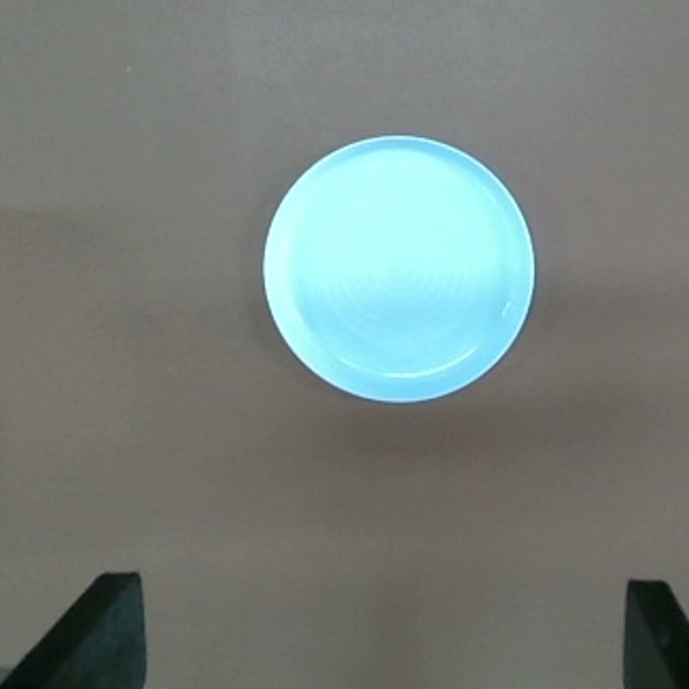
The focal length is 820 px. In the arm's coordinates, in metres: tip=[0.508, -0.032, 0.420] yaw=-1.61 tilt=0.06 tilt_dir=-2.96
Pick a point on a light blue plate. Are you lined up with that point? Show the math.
Light blue plate: pixel (401, 259)
Going straight down, the gripper lands at: (417, 282)
Gap right in the image ≈ -0.011 m
Gap up in the image ≈ 0.016 m
Image right, in the arm's axes = (cos(yaw), sin(yaw)) = (cos(-1.61), sin(-1.61)) = (-0.039, -0.999)
Image up, in the arm's axes = (-sin(yaw), cos(yaw)) = (0.999, -0.039)
Move = gap right × image right + gap up × image up = -0.011 × (-0.039, -0.999) + 0.016 × (0.999, -0.039) = (0.016, 0.010) m
New position = tip + move = (0.508, -0.032) + (0.016, 0.010) = (0.524, -0.022) m
Length of the move = √(0.016² + 0.010²) = 0.019 m
Lined up (within 0.02 m)? 0.019 < 0.02, so yes
